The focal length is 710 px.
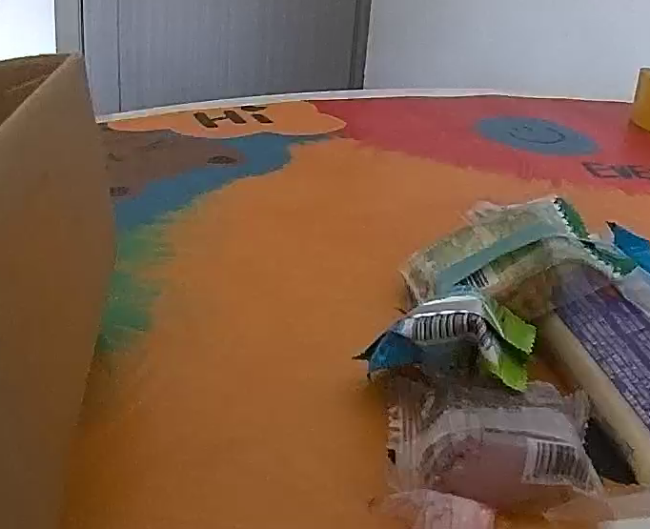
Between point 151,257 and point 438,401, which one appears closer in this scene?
point 438,401

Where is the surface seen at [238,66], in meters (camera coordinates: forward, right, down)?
(1.913, -0.243, -0.555)

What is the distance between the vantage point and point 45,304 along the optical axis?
157 millimetres

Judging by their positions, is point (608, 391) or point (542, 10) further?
point (542, 10)

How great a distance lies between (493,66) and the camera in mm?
1448

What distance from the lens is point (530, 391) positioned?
192 mm

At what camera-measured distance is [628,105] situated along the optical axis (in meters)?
0.642

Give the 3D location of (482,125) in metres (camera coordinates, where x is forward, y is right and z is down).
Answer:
(0.509, 0.113, -0.105)

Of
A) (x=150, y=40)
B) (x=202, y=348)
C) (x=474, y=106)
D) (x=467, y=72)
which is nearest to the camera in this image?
(x=202, y=348)

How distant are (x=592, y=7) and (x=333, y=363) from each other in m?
1.133

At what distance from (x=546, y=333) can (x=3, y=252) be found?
17.4 cm

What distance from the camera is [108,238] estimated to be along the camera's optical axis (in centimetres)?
22.8

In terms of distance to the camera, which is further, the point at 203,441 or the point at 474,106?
the point at 474,106

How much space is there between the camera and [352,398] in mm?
221

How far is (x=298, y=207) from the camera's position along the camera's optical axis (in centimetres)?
35.5

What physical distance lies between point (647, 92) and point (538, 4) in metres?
0.810

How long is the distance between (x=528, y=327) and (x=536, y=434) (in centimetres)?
5.8

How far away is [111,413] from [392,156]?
269mm

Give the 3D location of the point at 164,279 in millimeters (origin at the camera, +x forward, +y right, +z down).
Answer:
(284, -65, 5)

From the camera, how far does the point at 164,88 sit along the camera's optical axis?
6.102ft

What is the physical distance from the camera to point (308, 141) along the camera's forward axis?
0.449m

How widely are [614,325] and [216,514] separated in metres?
0.140

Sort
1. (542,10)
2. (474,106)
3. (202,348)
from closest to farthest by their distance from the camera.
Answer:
1. (202,348)
2. (474,106)
3. (542,10)
